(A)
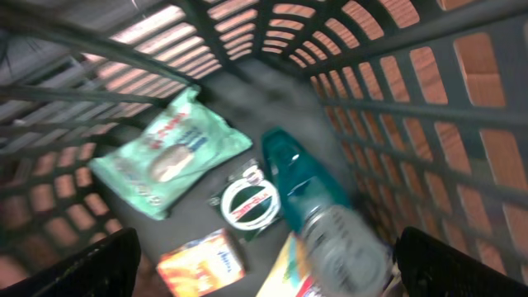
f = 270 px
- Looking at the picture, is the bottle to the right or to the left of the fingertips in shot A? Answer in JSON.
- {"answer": "right"}
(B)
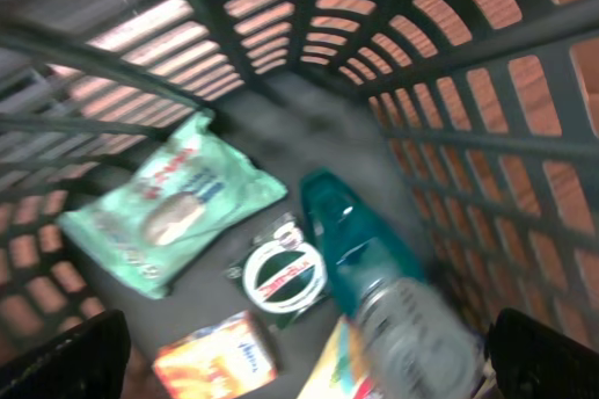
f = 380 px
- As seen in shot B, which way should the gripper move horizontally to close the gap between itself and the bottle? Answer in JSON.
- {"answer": "right"}
